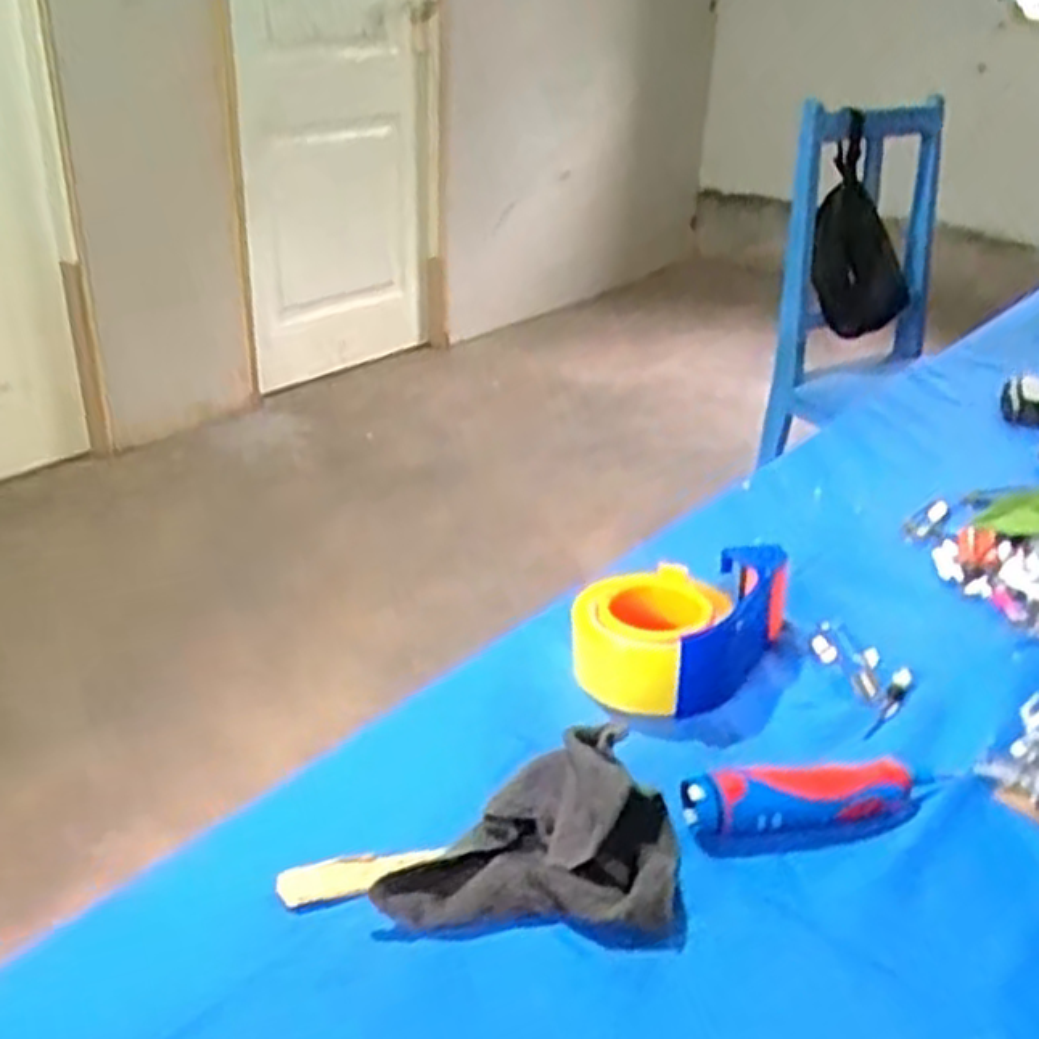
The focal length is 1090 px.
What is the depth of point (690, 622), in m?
0.69
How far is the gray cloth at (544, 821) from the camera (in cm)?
54.9
